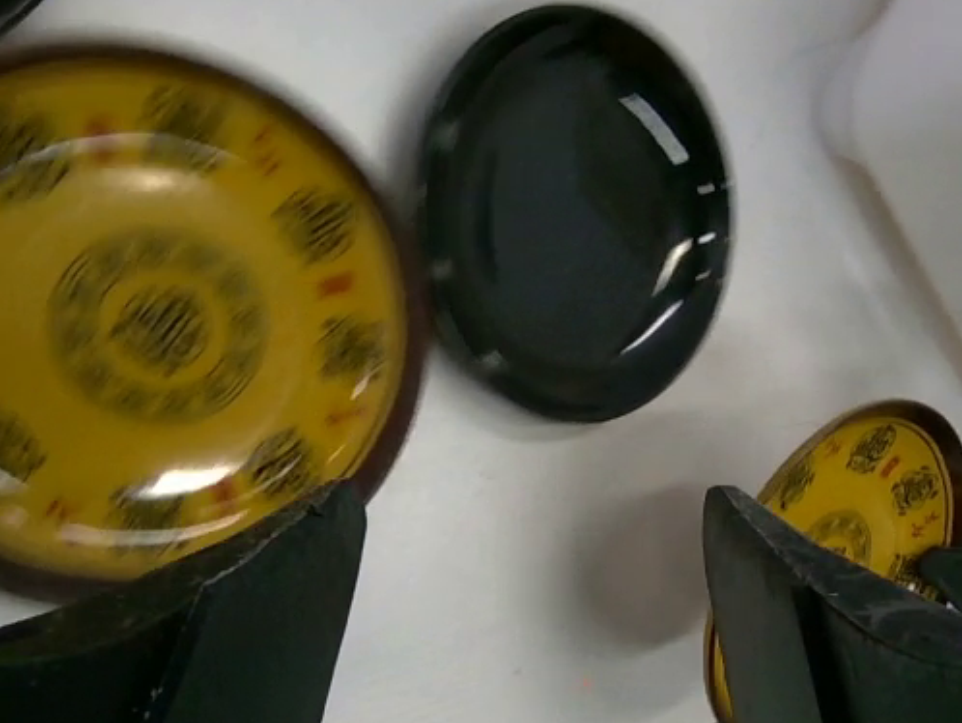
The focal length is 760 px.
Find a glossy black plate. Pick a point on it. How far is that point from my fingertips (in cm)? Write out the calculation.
Where the fingertips would meet: at (529, 501), depth ≈ 14.9 cm
Glossy black plate: at (572, 207), depth ≈ 28.8 cm
Ahead = object depth - fingertip depth = 28.8 - 14.9 = 13.9 cm
Right of the fingertips ≈ 1.1 cm
Down from the fingertips ≈ -9.6 cm
Total distance = √(ahead² + right² + down²) = √(13.9² + 1.1² + (-9.6)²) = 16.9 cm
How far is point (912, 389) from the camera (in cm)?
47.1
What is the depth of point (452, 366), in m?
0.274
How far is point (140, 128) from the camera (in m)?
0.199
